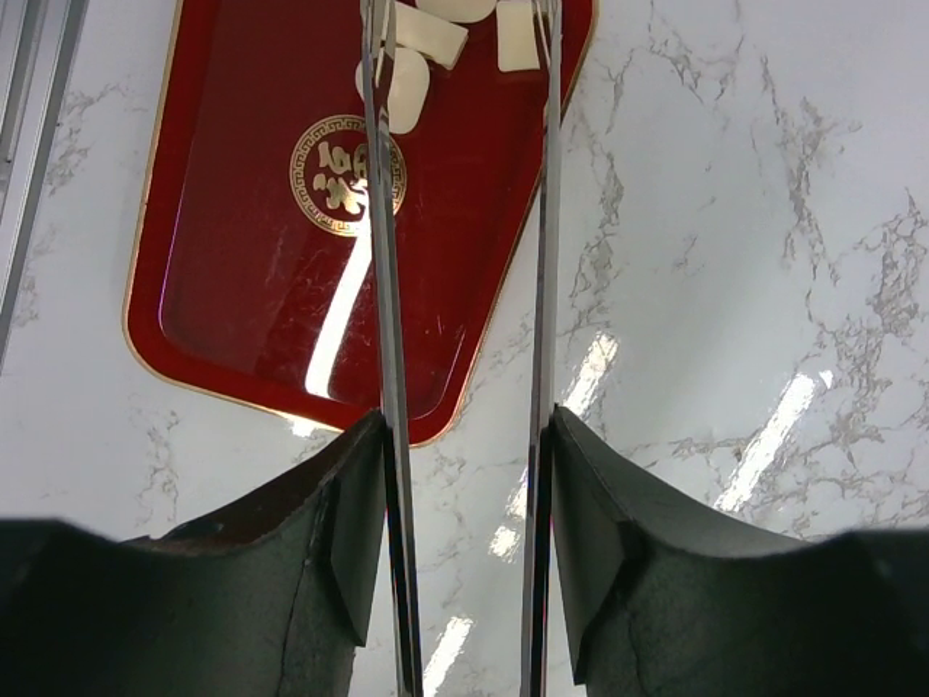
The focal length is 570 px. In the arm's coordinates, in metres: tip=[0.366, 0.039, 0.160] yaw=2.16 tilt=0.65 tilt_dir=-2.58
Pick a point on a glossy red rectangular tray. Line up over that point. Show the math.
Glossy red rectangular tray: pixel (218, 292)
Going straight down, the gripper lands at: (463, 323)
Offset right in the picture ≈ -0.122 m
Offset up in the picture ≈ 0.017 m
Picture right, in the arm's axes = (cos(yaw), sin(yaw)) = (cos(2.16), sin(2.16)) = (-0.556, 0.831)
Picture up, in the arm's axes = (-sin(yaw), cos(yaw)) = (-0.831, -0.556)
Move = offset right × picture right + offset up × picture up = -0.122 × (-0.556, 0.831) + 0.017 × (-0.831, -0.556) = (0.054, -0.111) m
Goal = tip + move = (0.366, 0.039) + (0.054, -0.111) = (0.420, -0.072) m
Distance to move = √(0.054² + (-0.111)²) = 0.123 m
Lined up already (within 0.02 m)? 0.123 ≥ 0.02, so no
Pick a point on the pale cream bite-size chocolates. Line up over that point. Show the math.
Pale cream bite-size chocolates: pixel (410, 90)
Going straight down, the gripper lands at: (463, 323)
Offset right in the picture ≈ -0.022 m
Offset up in the picture ≈ 0.106 m
Picture right, in the arm's axes = (cos(yaw), sin(yaw)) = (cos(2.16), sin(2.16)) = (-0.556, 0.831)
Picture up, in the arm's axes = (-sin(yaw), cos(yaw)) = (-0.831, -0.556)
Move = offset right × picture right + offset up × picture up = -0.022 × (-0.556, 0.831) + 0.106 × (-0.831, -0.556) = (-0.076, -0.077) m
Goal = tip + move = (0.366, 0.039) + (-0.076, -0.077) = (0.290, -0.038) m
Distance to move = √((-0.076)² + (-0.077)²) = 0.108 m
Lined up already (within 0.02 m)? 0.108 ≥ 0.02, so no
